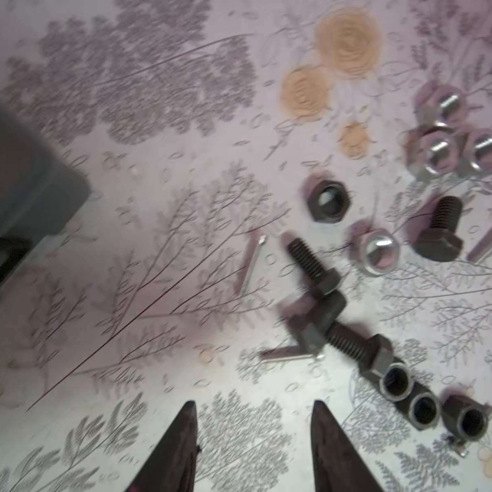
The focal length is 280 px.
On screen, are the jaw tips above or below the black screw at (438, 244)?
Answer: Below
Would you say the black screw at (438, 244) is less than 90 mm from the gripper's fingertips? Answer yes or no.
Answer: No
